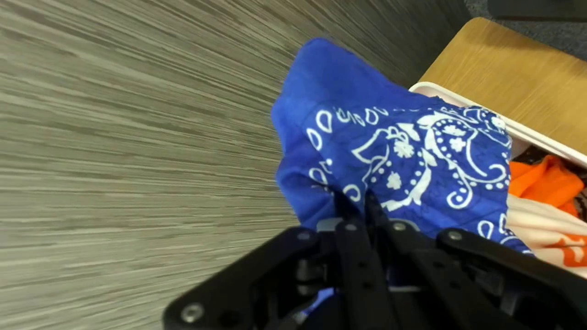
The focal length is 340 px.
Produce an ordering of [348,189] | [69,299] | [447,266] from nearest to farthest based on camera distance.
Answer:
[447,266]
[348,189]
[69,299]

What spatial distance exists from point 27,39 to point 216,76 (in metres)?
0.22

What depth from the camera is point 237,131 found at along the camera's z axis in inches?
22.64

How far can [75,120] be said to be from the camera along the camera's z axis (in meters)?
0.40

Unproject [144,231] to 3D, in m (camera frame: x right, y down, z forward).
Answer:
(-0.245, 0.106, 0.549)

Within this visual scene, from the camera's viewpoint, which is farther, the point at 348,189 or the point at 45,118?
the point at 45,118

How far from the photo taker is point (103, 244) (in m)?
0.51

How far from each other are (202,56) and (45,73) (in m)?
0.18

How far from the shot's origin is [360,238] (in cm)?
11.8

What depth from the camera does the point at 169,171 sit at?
1.716 feet

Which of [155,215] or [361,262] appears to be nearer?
[361,262]

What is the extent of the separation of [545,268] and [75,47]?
44.3 cm

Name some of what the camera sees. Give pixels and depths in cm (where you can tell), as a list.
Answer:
- shirt [540, 220]
- wood-grain wall [138, 138]: 46.4 cm

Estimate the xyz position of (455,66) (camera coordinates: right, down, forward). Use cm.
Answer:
(28.0, -17.5, 58.8)

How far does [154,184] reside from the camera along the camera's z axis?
518 millimetres

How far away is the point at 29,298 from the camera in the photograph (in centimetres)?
47.6

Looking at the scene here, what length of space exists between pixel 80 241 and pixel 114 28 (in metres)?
0.30

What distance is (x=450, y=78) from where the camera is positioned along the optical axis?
591 mm
